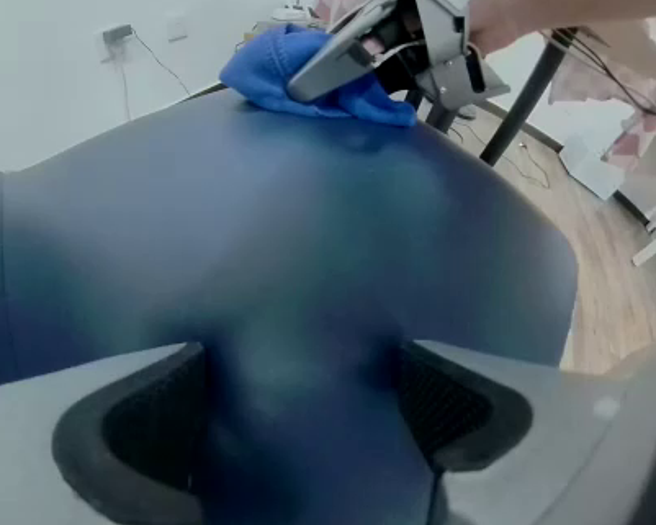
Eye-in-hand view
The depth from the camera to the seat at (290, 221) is 142 millimetres.
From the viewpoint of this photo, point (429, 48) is 115 millimetres away.
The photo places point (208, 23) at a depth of 629 millimetres.
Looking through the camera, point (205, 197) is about 140 millimetres away.
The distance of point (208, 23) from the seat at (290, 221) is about 1117 millimetres.
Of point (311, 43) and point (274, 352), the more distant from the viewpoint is point (311, 43).
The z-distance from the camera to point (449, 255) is 148 millimetres.
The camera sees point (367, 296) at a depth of 128 millimetres.
